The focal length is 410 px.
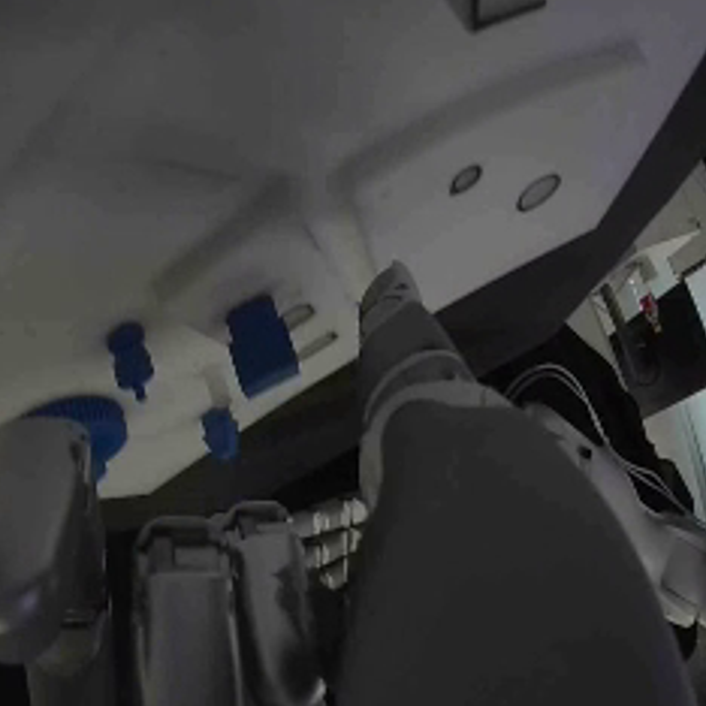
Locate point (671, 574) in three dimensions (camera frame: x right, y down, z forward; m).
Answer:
(0.424, 0.201, 0.405)

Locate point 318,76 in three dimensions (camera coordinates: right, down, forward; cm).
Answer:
(-0.8, -5.5, 9.5)

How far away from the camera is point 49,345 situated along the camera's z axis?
4.26 inches

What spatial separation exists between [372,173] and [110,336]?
0.097 metres

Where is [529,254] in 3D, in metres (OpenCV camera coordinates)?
(0.110, -0.054, 0.249)

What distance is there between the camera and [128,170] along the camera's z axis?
3.36 inches

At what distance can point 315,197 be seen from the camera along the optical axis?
13.0 cm

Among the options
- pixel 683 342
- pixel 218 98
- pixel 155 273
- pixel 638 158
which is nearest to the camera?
pixel 218 98

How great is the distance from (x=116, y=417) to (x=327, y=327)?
0.343 ft

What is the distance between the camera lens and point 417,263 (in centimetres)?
19.7

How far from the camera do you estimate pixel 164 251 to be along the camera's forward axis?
112mm

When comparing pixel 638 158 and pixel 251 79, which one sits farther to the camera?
pixel 638 158

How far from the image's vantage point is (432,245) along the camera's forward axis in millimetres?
187

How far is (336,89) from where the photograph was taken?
100 mm

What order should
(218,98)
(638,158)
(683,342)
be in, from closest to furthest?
(218,98), (638,158), (683,342)

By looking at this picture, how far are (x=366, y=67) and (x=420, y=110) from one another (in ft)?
0.079

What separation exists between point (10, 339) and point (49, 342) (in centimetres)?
1.4

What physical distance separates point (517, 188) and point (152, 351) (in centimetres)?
15.8

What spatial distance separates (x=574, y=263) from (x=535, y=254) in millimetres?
119

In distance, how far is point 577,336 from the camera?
1421 millimetres

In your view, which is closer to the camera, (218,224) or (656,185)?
(218,224)

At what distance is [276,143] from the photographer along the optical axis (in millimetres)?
105

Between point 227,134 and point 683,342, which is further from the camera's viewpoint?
point 683,342
